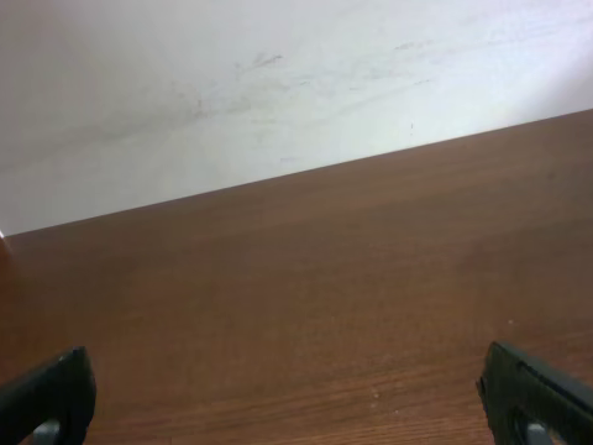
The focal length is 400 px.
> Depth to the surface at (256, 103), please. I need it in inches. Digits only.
23.3
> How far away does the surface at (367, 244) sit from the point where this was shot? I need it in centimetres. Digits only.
43.5
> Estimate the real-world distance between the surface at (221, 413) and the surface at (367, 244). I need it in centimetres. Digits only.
22.7
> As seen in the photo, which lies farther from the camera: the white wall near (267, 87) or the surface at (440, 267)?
white wall near (267, 87)
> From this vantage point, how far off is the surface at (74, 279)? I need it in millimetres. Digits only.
513
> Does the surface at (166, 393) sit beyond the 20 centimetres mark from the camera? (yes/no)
yes
